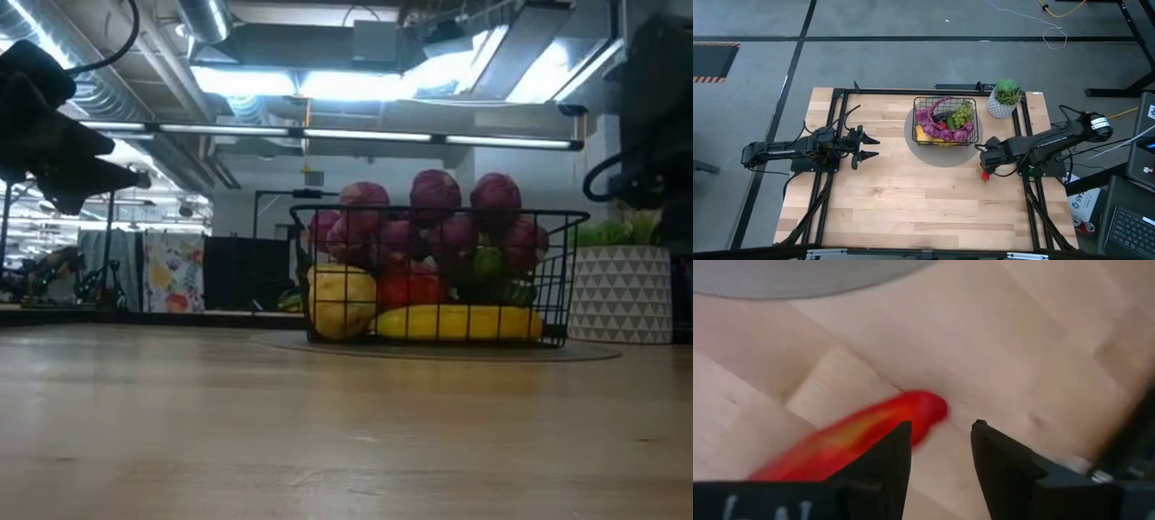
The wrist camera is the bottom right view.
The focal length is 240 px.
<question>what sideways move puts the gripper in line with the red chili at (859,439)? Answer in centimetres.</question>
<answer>It's 4.3 centimetres left.</answer>
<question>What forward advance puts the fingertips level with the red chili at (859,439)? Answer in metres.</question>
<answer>Roughly 0.009 metres ahead of the tips.</answer>
